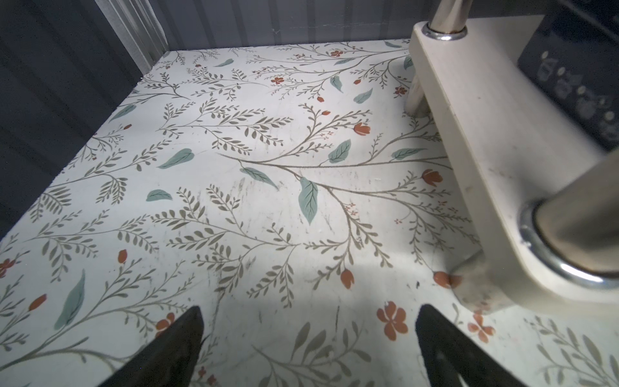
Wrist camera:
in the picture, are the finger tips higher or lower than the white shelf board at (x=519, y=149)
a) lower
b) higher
a
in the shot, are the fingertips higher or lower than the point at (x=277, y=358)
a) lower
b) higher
b
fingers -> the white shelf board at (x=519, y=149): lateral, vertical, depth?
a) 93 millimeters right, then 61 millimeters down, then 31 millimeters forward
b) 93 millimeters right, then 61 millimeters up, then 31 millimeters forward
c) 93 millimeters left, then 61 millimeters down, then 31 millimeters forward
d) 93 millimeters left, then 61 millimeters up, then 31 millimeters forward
b
